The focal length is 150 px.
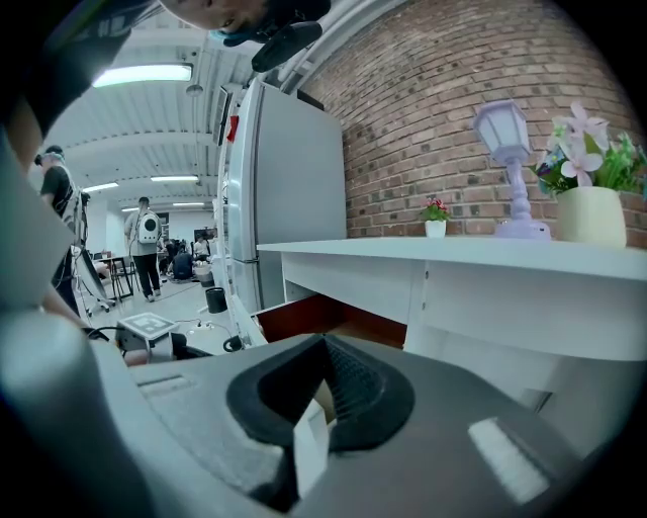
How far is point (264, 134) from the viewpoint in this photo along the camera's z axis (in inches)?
20.02

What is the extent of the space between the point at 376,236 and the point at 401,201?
21.8 cm

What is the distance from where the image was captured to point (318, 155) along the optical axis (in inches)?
27.63

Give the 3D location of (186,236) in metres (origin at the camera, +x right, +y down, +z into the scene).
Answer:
(-4.395, -0.763, 3.852)

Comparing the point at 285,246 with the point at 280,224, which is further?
the point at 280,224

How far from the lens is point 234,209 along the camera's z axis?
2.036ft

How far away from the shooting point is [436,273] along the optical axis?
126 mm

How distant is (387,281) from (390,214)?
2.124ft

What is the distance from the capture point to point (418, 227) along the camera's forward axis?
2.013 feet

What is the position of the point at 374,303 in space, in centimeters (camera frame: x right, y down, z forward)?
(6.3, 5.5, 18.6)

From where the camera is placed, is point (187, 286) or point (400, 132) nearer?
point (400, 132)

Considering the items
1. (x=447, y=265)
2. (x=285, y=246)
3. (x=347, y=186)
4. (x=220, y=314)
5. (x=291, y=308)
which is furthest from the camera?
(x=220, y=314)

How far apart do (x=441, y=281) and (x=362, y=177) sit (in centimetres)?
84.9

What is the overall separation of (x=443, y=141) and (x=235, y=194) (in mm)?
931

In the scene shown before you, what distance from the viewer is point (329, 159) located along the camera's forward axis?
74.7 centimetres

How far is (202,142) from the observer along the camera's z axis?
2038mm

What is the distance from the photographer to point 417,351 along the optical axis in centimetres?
14.5

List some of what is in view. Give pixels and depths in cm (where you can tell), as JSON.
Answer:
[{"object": "lamp", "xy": [512, 167]}, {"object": "open drawer", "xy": [324, 315]}, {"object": "flower pot", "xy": [590, 211]}, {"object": "grey fridge", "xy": [293, 191], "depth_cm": 62.8}]
